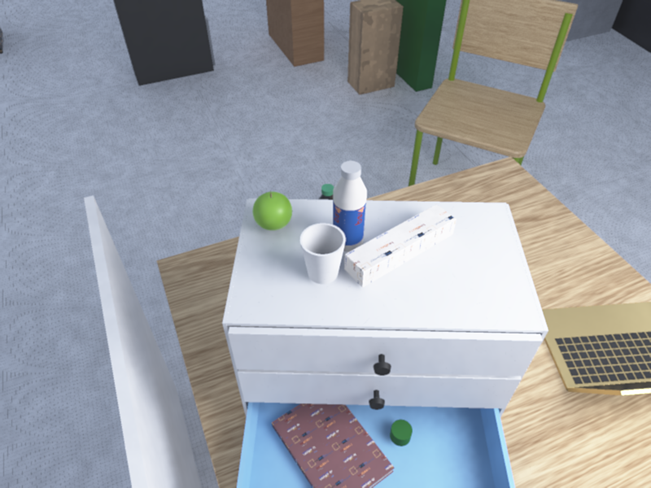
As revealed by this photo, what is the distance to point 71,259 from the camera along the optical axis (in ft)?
7.14

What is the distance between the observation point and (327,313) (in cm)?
78.8

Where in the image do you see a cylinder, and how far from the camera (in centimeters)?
(400, 433), 97.8 centimeters

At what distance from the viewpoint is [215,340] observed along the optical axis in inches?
45.84

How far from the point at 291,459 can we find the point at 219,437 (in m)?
0.15

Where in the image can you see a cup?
[322,245]

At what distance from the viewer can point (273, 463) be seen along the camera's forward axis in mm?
970

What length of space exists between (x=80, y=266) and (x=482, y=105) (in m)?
1.78

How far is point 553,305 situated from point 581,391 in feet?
0.85

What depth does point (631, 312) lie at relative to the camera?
3.940 feet

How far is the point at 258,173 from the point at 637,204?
1.78 m

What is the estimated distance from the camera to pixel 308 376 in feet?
2.83

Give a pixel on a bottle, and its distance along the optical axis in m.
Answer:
(350, 205), 0.799 m

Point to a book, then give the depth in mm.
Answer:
(332, 446), 972 mm

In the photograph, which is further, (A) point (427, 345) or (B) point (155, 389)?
(B) point (155, 389)

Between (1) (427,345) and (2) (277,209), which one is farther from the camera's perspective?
(2) (277,209)

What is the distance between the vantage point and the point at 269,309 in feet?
2.60

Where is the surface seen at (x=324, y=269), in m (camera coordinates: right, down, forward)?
(-0.002, 0.039, 0.793)

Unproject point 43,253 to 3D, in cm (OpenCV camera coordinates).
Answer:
(-118.9, 3.9, 219.7)

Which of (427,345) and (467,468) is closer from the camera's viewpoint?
(427,345)

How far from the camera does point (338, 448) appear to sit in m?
0.97
